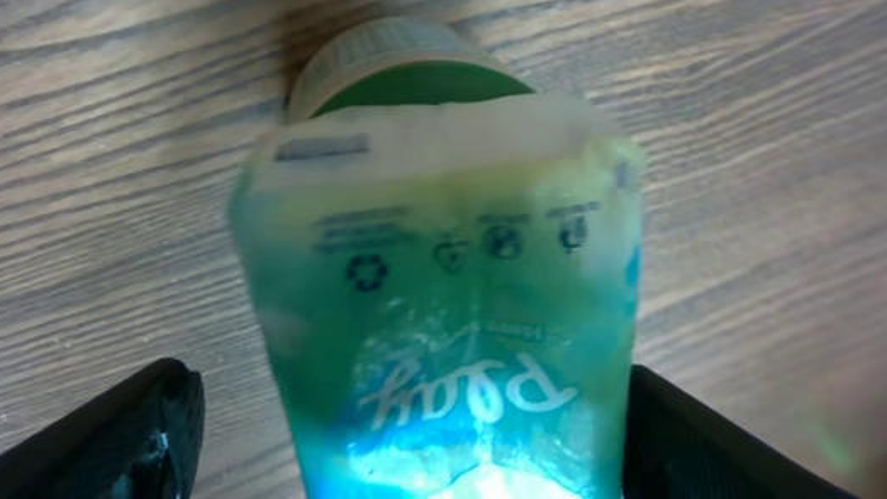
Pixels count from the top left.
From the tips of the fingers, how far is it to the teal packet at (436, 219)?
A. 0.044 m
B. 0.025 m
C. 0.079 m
A
